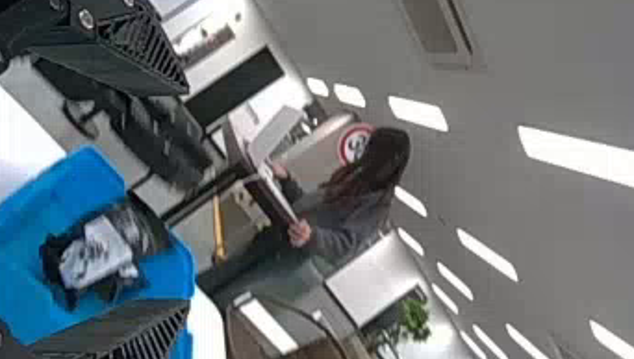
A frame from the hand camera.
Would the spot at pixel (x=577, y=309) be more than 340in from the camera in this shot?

No

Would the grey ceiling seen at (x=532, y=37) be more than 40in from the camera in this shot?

Yes

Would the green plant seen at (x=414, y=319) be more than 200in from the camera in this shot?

Yes

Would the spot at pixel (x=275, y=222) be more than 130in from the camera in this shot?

No

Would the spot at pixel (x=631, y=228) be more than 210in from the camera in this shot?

No

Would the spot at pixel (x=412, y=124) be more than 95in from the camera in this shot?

Yes

